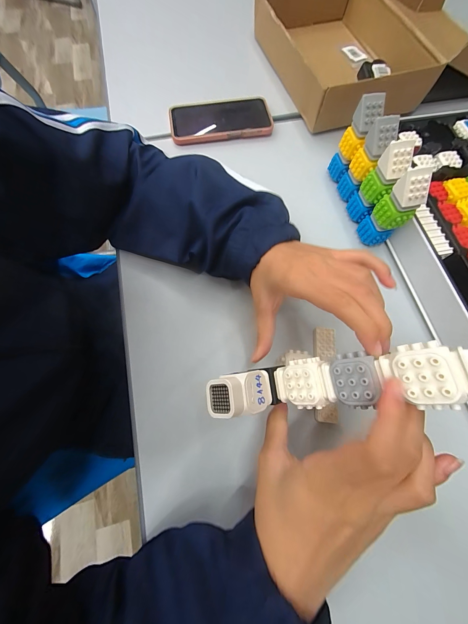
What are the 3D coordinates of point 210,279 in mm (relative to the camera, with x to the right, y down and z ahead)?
(-31, -48, 315)

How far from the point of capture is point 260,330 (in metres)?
0.238

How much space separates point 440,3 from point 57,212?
36.11 inches

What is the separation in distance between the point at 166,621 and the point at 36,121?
16.15 inches

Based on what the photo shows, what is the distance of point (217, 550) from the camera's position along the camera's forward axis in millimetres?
191

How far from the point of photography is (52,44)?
1246mm

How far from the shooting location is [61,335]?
28.4 centimetres

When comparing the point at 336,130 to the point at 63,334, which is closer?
the point at 63,334

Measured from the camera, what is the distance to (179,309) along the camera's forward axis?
0.317m

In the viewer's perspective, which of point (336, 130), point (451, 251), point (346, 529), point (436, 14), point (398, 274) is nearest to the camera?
point (346, 529)

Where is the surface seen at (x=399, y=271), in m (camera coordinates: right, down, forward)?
(0.231, -0.060, 0.326)

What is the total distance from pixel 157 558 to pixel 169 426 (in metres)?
0.097

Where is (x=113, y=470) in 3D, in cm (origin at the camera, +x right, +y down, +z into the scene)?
(-18.8, 24.1, 40.5)

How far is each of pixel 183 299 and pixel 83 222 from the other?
5.73 inches

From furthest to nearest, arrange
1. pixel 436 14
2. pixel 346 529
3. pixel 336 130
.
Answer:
pixel 436 14 > pixel 336 130 > pixel 346 529

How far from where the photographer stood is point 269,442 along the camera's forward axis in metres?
0.208

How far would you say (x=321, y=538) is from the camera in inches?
6.27

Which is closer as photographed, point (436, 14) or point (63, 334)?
point (63, 334)

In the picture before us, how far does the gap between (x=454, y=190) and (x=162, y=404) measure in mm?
471

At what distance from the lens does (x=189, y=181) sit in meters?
0.256

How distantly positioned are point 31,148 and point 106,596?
396mm

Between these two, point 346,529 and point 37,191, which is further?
point 37,191

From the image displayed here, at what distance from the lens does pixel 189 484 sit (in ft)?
0.870
